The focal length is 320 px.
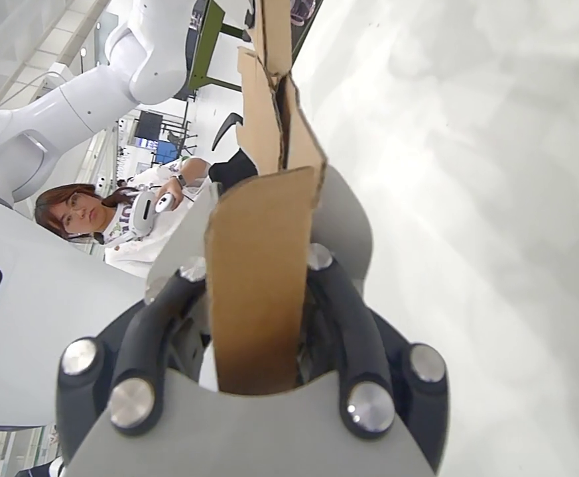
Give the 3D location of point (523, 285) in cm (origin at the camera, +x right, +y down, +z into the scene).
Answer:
(15.3, 3.1, 21.5)

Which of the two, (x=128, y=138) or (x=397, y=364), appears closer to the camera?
(x=397, y=364)

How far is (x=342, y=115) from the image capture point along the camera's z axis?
43.6cm

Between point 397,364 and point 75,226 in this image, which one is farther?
point 75,226

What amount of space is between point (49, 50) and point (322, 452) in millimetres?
7009

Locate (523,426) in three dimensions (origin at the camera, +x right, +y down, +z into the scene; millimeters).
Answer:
(146, 117, 211)

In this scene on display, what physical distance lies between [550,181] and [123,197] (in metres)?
1.135

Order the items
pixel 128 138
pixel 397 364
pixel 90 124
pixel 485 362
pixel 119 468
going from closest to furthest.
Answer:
pixel 119 468 < pixel 397 364 < pixel 485 362 < pixel 90 124 < pixel 128 138

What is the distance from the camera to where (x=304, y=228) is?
0.069 meters

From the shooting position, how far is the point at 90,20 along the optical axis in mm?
4811

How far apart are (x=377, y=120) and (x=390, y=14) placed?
0.425 feet

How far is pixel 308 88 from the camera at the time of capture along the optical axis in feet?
1.813

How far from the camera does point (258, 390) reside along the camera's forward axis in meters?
0.090

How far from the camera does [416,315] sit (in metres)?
0.304

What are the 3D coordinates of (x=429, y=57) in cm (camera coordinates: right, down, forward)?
(13.9, -17.6, 28.7)

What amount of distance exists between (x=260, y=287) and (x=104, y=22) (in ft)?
23.535

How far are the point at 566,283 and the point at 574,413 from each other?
7.1cm

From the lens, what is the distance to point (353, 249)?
10.1 cm

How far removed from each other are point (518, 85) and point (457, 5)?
0.110m

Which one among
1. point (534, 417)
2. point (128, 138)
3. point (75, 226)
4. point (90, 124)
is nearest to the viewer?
point (534, 417)

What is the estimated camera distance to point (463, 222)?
258mm

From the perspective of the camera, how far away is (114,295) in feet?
1.438

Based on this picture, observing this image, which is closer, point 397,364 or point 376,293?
point 397,364
